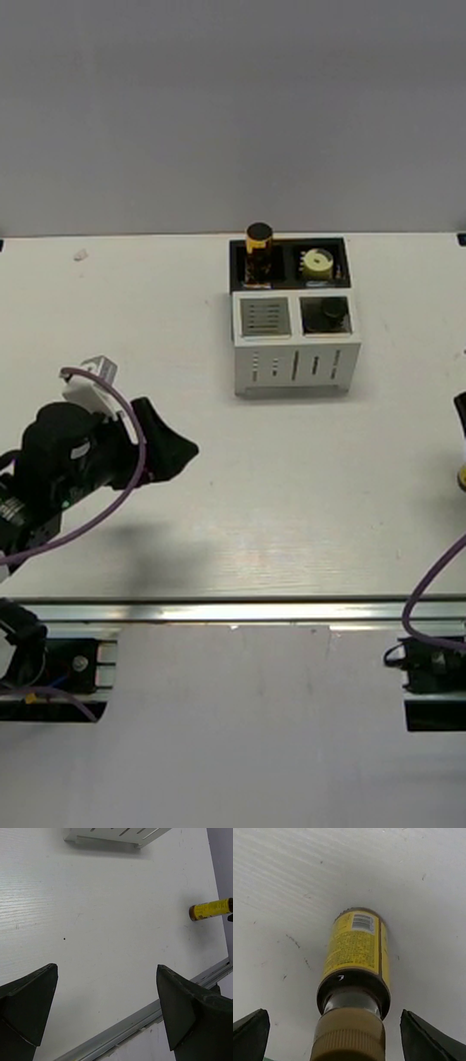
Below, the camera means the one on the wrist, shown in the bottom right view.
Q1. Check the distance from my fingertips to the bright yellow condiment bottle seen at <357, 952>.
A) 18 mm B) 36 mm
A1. B

